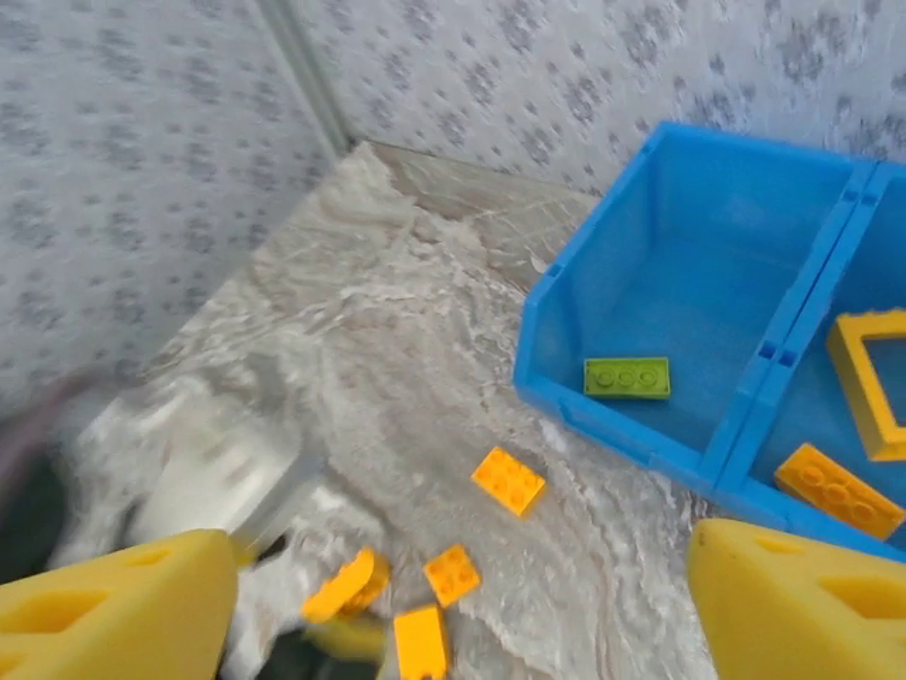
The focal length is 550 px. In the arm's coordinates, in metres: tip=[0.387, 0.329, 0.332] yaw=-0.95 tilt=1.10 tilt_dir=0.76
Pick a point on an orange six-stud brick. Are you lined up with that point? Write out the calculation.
Orange six-stud brick: at (508, 479)
Going straight down, the gripper lands: below the picture
Offset right in the picture ≈ -0.039 m
Offset up in the picture ≈ 0.136 m
Picture right, in the arm's axes = (cos(yaw), sin(yaw)) = (cos(-0.95), sin(-0.95)) = (0.582, -0.813)
Picture up, in the arm's axes = (-sin(yaw), cos(yaw)) = (0.813, 0.582)
Move = offset right × picture right + offset up × picture up = -0.039 × (0.582, -0.813) + 0.136 × (0.813, 0.582) = (0.088, 0.111) m
Target = tip + move = (0.387, 0.329) + (0.088, 0.111) = (0.475, 0.440) m
Distance to move = √(0.088² + 0.111²) = 0.142 m
Lined up (within 0.02 m)? 0.142 ≥ 0.02, so no
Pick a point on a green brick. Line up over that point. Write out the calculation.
Green brick: at (627, 377)
Going straight down, the gripper lands: below the picture
Offset right in the picture ≈ 0.060 m
Offset up in the picture ≈ 0.209 m
Picture right, in the arm's axes = (cos(yaw), sin(yaw)) = (cos(-0.95), sin(-0.95)) = (0.582, -0.813)
Picture up, in the arm's axes = (-sin(yaw), cos(yaw)) = (0.813, 0.582)
Move = offset right × picture right + offset up × picture up = 0.060 × (0.582, -0.813) + 0.209 × (0.813, 0.582) = (0.205, 0.073) m
Target = tip + move = (0.387, 0.329) + (0.205, 0.073) = (0.592, 0.402) m
Distance to move = √(0.205² + 0.073²) = 0.218 m
Already lined up (within 0.02 m)? 0.218 ≥ 0.02, so no
